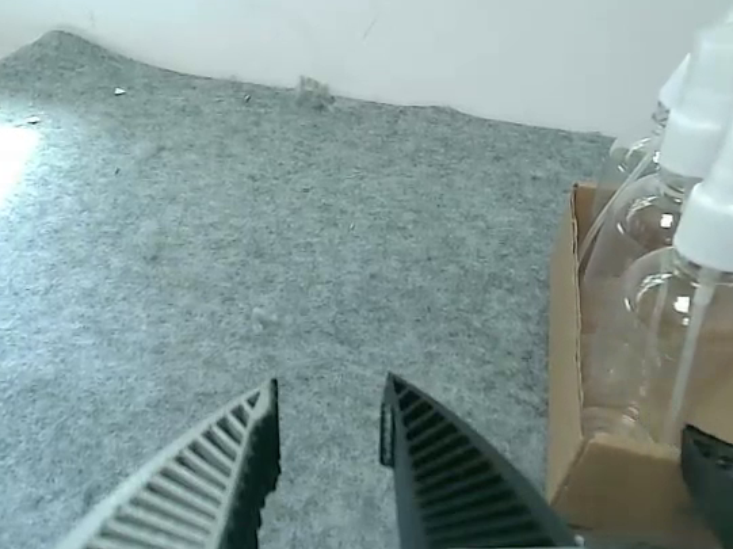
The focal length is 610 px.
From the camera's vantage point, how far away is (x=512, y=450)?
25.5 cm

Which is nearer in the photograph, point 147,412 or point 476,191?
point 147,412

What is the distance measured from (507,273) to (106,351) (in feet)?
0.692

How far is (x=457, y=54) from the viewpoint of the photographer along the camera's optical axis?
47.7cm

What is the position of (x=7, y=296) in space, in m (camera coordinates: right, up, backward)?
(-0.183, -0.011, -0.306)

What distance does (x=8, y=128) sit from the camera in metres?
0.423

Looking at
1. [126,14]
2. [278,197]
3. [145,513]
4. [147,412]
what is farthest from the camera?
[126,14]

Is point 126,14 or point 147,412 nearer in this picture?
point 147,412

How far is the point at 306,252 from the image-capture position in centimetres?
34.8

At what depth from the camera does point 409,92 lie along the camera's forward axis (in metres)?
0.511

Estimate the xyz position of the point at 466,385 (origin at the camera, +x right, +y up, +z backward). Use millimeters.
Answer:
(46, -51, -279)

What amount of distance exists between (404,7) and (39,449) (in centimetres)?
38.1

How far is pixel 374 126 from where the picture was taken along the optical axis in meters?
0.454

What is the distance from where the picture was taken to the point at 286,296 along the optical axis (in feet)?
1.046

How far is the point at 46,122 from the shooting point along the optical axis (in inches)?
16.98

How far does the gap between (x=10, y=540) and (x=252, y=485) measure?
17.4 cm

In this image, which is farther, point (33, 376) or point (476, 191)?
point (476, 191)

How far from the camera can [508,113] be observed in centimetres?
50.1

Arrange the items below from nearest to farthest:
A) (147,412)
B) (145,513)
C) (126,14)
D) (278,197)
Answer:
(145,513), (147,412), (278,197), (126,14)

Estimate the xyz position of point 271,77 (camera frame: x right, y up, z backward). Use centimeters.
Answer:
(-8.3, 17.1, -53.7)

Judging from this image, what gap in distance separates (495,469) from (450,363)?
0.640ft

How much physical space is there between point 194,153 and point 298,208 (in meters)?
0.094

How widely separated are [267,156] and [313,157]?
0.032 m
